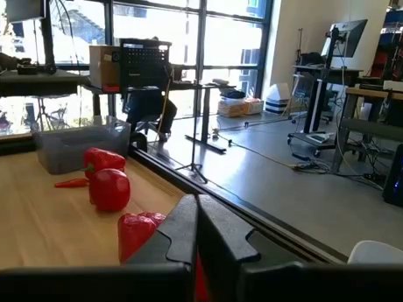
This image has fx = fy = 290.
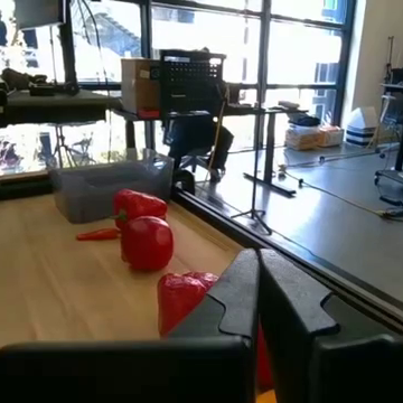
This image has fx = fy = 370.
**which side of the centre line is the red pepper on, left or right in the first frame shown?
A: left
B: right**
A

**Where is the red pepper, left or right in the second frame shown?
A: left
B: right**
A

